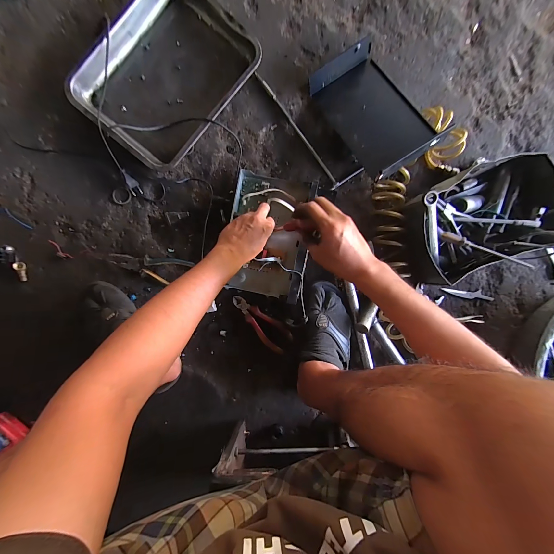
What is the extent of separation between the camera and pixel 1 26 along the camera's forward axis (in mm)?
518

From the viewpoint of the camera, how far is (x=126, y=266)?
551 millimetres

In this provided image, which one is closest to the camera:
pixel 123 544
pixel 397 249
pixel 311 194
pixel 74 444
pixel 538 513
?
pixel 538 513

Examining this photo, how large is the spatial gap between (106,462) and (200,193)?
20.30 inches

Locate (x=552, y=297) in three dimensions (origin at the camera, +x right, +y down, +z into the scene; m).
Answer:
(0.707, 0.053, 0.637)

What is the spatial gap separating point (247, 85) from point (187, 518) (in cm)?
76.4

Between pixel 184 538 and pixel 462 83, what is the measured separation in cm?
97.8

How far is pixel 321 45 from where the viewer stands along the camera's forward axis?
1.867 feet

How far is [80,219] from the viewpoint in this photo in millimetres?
551

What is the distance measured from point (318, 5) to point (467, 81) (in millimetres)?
393

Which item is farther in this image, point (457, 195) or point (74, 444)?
point (457, 195)

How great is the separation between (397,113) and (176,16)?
0.515 meters

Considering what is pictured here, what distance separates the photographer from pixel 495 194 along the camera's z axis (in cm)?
57.3

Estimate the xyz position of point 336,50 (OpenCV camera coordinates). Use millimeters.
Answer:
(136, -517, 568)

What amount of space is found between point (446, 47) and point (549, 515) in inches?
33.15

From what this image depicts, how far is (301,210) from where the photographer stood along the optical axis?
389 millimetres

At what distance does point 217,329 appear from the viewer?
1.999 feet

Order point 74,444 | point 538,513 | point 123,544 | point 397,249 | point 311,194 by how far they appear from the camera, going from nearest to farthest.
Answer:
1. point 538,513
2. point 74,444
3. point 123,544
4. point 311,194
5. point 397,249

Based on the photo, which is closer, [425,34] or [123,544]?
[123,544]

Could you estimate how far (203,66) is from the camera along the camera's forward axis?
0.555 m

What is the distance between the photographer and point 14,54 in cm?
52.5

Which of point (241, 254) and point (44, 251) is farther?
point (44, 251)

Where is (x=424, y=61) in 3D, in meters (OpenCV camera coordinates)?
(0.344, -0.503, 0.579)
